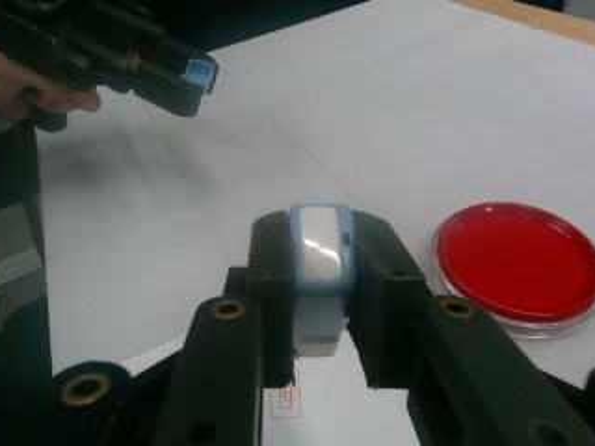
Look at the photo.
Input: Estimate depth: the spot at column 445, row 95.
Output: 349 millimeters, roughly.
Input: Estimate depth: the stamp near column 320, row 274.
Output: 85 millimeters, roughly.
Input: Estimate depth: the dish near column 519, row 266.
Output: 205 millimeters, roughly.
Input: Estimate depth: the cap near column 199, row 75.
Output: 250 millimeters, roughly.
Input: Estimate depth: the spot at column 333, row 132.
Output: 330 millimeters, roughly.
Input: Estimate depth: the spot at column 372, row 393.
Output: 181 millimeters, roughly.
